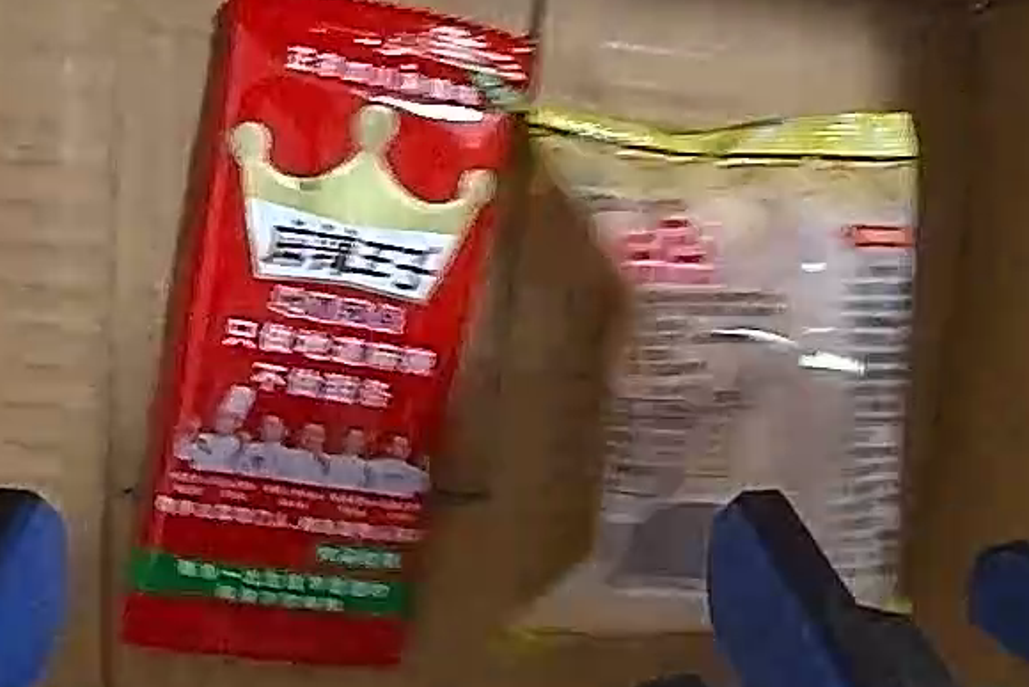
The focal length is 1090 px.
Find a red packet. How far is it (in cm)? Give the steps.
Location: (330, 322)
Edges: (266, 663), (382, 3)
Size in the image = √((382 - 266)² + (663 - 3)²) = 670 px
Physical size ≈ 13.3 cm
Depth = focal length · physical size / size in the image = 1090 · 13.3 / 670 = 21.6 cm
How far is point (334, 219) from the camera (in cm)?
20.3
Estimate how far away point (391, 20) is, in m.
0.205
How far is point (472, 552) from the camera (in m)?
0.218
